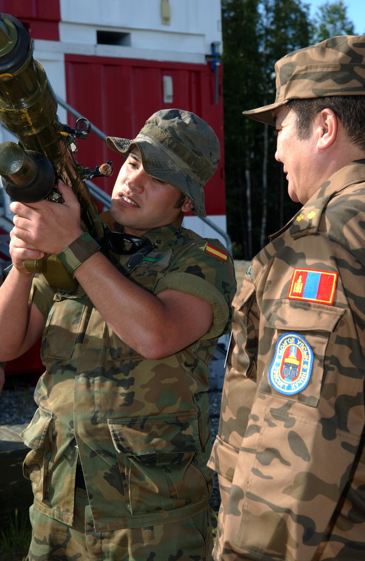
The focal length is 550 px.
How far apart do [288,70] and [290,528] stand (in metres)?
1.06

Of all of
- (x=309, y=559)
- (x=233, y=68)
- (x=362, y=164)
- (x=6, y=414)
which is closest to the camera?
(x=309, y=559)

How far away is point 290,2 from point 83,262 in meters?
26.3

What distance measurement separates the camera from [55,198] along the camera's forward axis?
1.73 metres

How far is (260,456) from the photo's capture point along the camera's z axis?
3.65 ft

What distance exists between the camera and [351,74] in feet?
4.26

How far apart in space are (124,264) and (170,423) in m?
0.59

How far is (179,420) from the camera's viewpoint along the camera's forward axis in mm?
1786

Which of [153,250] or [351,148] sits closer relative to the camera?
[351,148]

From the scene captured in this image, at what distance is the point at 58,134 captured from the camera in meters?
1.67

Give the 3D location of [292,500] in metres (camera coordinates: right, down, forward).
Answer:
(0.21, 0.41, 1.05)

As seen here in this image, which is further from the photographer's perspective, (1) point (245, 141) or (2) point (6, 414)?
(1) point (245, 141)

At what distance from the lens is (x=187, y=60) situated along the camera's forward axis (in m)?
7.14

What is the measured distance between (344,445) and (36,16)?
250 inches

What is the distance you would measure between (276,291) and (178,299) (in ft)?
1.98

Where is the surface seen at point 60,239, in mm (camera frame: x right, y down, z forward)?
(-362, -121, 1653)

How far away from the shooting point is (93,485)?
1718 millimetres

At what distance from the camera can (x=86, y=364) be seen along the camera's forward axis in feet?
5.93

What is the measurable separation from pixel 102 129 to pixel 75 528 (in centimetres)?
580

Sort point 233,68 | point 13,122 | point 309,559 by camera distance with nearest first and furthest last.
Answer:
point 309,559 < point 13,122 < point 233,68

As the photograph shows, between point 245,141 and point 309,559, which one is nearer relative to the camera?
point 309,559

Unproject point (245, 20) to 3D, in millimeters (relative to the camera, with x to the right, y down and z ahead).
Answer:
(2690, -11028, 23578)

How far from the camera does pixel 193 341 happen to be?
1.79 metres
